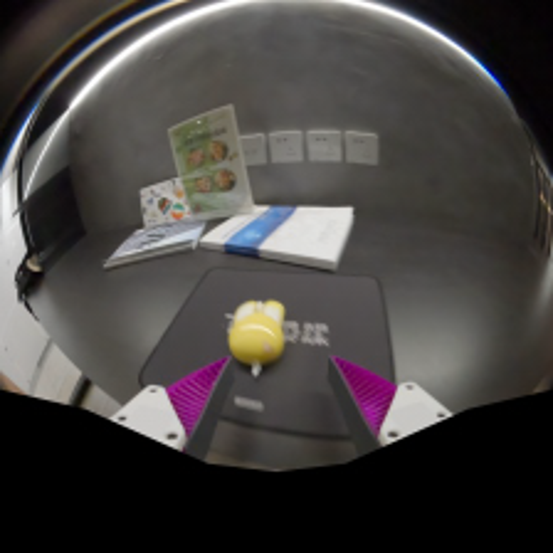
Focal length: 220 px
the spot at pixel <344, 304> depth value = 29.4 cm
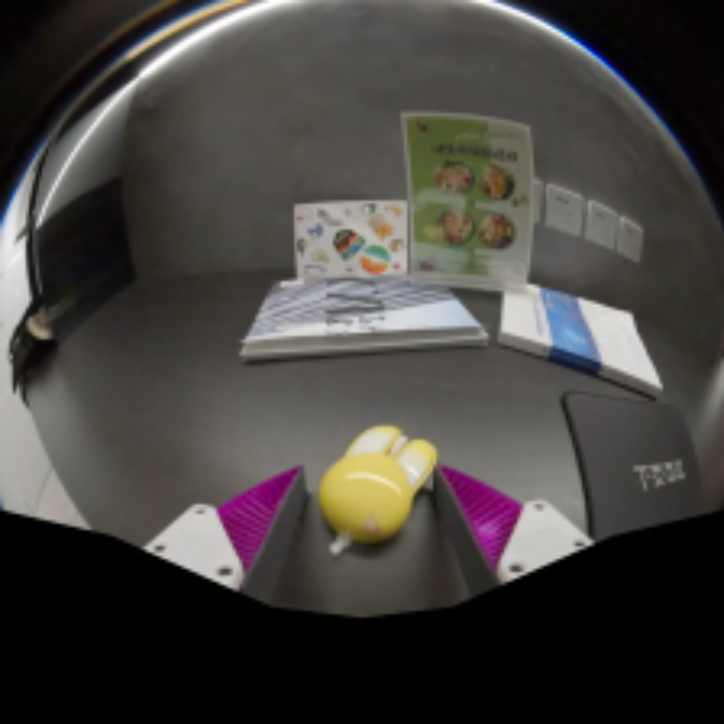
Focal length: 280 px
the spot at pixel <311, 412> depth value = 25.5 cm
